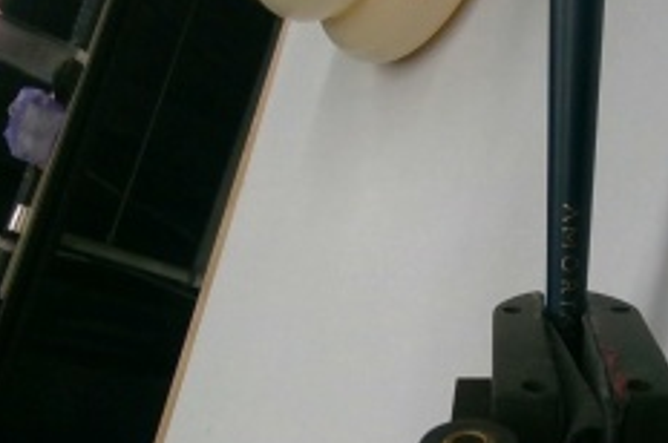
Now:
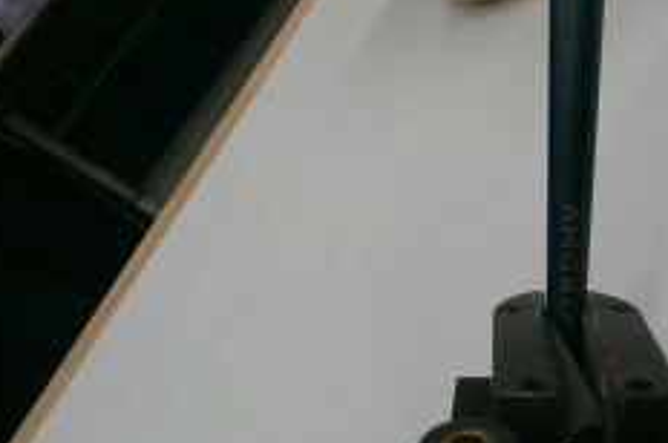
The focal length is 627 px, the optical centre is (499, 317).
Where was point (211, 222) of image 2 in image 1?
[230, 318]
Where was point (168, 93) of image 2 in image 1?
[194, 173]
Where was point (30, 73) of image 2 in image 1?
[67, 198]
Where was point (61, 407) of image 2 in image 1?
out of view
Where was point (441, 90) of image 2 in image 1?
[387, 156]
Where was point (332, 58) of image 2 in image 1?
[297, 138]
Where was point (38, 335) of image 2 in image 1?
[141, 423]
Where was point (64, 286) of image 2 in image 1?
[151, 374]
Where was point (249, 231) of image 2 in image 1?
[260, 322]
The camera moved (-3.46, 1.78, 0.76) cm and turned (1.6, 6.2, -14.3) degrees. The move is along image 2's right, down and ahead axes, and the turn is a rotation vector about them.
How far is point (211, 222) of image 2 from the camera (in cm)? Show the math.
In image 1: (230, 318)
Lens distortion: small
Without the rotation = (230, 318) rotated by (-1.6, -6.2, 14.3) degrees = (153, 257)
Parallax in x = 153 - 211 = -58 px
Pixels from centre = 153 - 499 = -346 px
Depth = (focal length * move right - pixels from centre * move ahead) / parallax = (627 * (-3.46) - (-346) * 0.76) / (-58) = (-2169.42 - (-262.96)) / (-58) = -1906.46 / (-58) = 32.9 cm
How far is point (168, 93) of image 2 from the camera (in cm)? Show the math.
In image 1: (194, 173)
Lens distortion: small
Without the rotation = (194, 173) rotated by (-1.6, -6.2, 14.3) degrees = (155, 101)
Parallax in x = 155 - 168 = -13 px
Pixels from centre = 155 - 499 = -344 px
Depth = (focal length * move right - pixels from centre * move ahead) / parallax = (627 * (-3.46) - (-344) * 0.76) / (-13) = (-2169.42 - (-261.44)) / (-13) = -1907.98 / (-13) = 146.8 cm
